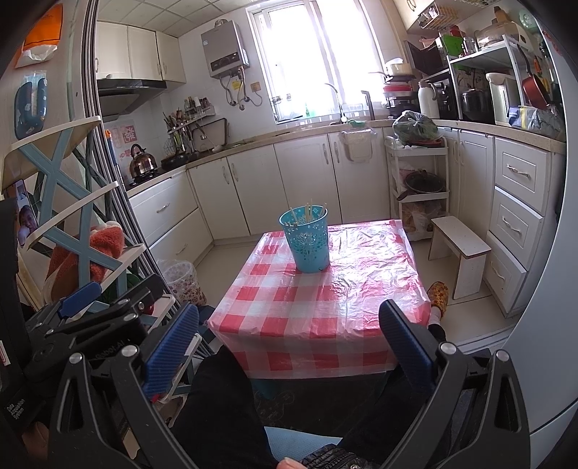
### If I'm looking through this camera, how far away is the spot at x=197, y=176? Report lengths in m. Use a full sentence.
In camera coordinates, the spot at x=197, y=176 has a depth of 1.63 metres.

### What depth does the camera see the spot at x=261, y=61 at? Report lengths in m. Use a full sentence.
The range from the camera to the spot at x=261, y=61 is 1.53 metres.

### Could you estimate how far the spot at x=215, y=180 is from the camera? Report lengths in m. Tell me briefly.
The depth of the spot at x=215, y=180 is 1.63 metres.

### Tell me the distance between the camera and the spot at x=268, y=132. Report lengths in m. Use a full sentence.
The distance from the camera to the spot at x=268, y=132 is 1.88 metres.

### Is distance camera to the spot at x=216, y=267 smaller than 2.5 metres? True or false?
true

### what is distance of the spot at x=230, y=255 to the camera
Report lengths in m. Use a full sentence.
From the viewpoint of this photo, the spot at x=230, y=255 is 1.76 metres away.

